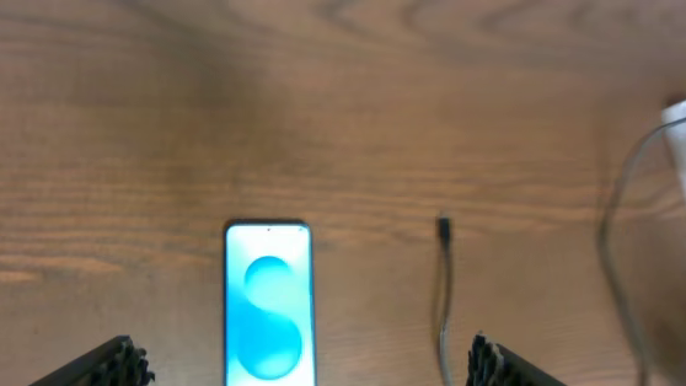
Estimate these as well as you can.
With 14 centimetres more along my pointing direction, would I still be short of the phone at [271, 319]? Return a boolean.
True
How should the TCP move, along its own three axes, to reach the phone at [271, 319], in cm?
3.3 to the left, 14.8 down, 19.3 forward
